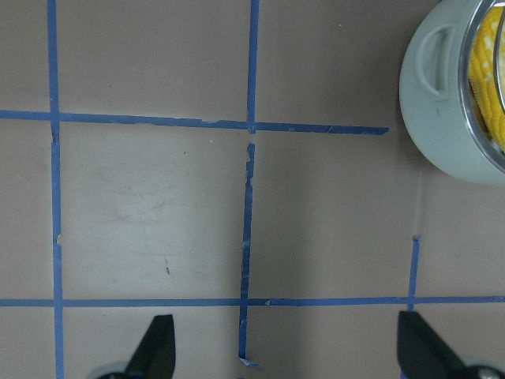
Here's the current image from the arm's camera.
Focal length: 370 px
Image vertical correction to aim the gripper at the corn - up
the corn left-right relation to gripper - right
